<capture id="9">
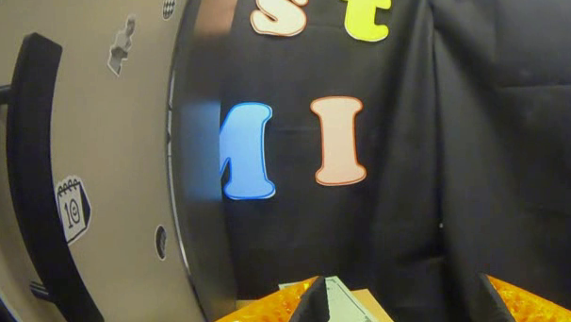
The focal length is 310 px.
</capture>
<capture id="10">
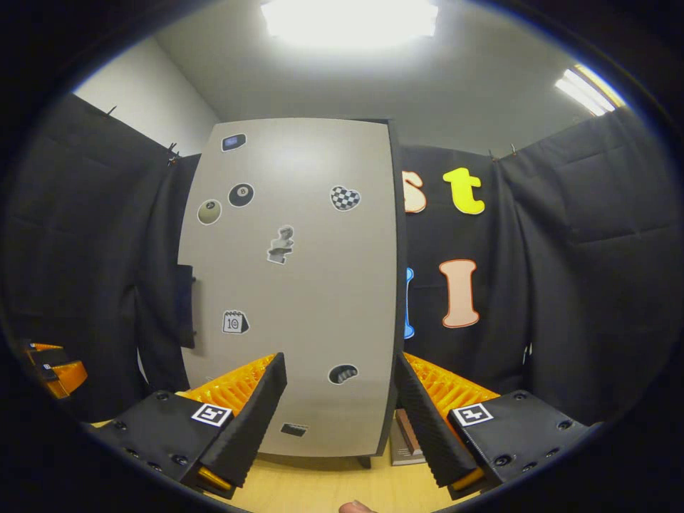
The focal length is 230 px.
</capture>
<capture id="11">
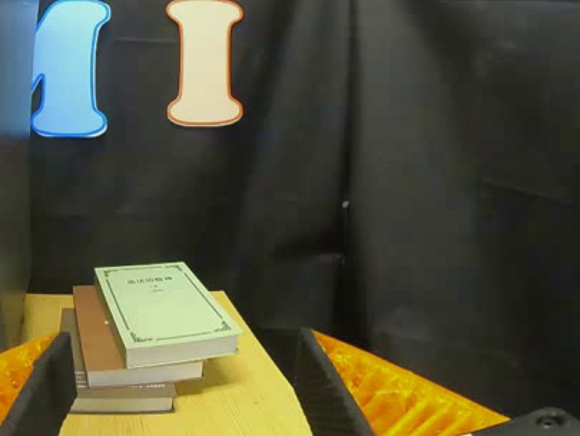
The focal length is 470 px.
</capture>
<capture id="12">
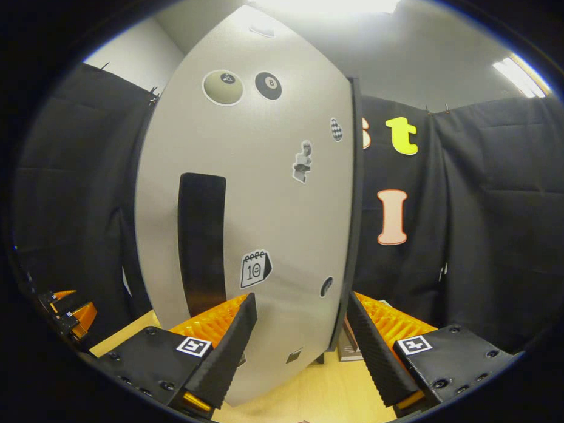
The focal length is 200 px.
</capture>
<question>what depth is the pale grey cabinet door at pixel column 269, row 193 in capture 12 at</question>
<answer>20.8cm.</answer>
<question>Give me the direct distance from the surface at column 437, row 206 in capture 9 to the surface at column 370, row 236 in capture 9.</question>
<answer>24.2cm.</answer>
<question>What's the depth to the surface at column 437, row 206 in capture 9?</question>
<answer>84.0cm.</answer>
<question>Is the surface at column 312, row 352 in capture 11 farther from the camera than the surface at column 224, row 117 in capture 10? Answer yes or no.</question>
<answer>No.</answer>
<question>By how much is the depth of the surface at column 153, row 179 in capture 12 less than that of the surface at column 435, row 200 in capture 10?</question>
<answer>77.4cm.</answer>
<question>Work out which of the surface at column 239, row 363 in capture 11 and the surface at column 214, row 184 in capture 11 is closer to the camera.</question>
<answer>The surface at column 239, row 363 in capture 11.</answer>
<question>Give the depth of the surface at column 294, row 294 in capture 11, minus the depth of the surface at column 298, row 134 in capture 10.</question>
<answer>69.8cm.</answer>
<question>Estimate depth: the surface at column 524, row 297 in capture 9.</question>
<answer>8.5cm.</answer>
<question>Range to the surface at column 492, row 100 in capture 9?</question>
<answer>66.5cm.</answer>
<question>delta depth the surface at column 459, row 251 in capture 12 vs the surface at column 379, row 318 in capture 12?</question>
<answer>50.5cm.</answer>
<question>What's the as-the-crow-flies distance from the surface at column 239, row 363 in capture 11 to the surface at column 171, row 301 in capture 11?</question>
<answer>15.4cm.</answer>
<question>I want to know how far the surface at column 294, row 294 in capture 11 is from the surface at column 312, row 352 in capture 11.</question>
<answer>92.9cm.</answer>
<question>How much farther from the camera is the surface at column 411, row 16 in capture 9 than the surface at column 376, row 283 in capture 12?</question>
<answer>12.0cm.</answer>
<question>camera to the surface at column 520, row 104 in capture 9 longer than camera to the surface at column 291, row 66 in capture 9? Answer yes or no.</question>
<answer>No.</answer>
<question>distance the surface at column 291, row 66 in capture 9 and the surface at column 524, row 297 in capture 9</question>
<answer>85.2cm.</answer>
